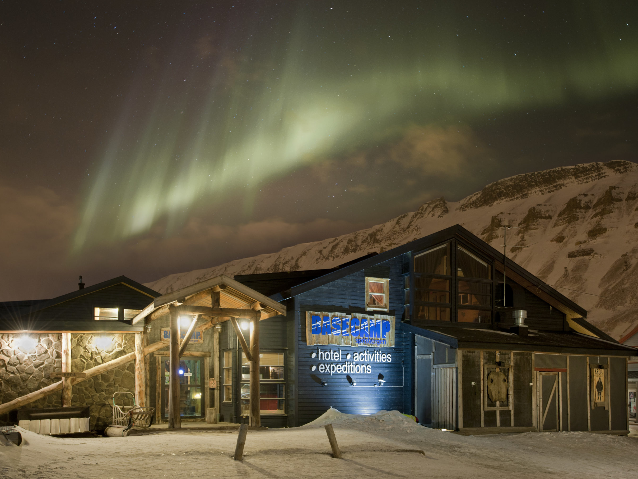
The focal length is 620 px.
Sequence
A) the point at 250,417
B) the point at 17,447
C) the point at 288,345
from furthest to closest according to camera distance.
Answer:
1. the point at 288,345
2. the point at 250,417
3. the point at 17,447

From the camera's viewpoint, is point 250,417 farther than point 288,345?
No

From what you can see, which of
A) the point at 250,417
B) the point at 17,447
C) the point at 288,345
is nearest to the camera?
the point at 17,447

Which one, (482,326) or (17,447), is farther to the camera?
(482,326)

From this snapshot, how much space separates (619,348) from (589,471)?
1005 centimetres

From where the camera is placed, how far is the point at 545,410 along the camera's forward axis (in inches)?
778

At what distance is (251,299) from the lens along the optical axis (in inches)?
638

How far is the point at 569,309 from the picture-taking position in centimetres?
2356

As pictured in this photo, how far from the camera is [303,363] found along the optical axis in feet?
60.6

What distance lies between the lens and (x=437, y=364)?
19.0m

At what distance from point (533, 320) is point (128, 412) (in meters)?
14.9

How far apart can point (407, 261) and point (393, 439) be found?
24.1 ft

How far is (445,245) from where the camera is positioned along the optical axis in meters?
21.4

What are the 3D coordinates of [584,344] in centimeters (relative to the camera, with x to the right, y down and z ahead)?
(889, 352, 2074)

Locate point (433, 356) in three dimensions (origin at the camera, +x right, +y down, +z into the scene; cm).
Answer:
(357, 362, 1921)

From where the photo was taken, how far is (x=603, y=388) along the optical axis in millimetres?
21109

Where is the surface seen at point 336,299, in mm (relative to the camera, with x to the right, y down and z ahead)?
(537, 1883, 19327)

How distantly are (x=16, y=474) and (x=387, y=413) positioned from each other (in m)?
11.2

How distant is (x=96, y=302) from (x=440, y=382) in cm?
1101

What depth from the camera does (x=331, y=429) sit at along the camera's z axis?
11562mm

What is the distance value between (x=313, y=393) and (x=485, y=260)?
8.10m

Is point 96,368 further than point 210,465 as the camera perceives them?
Yes

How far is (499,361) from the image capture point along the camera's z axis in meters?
19.1
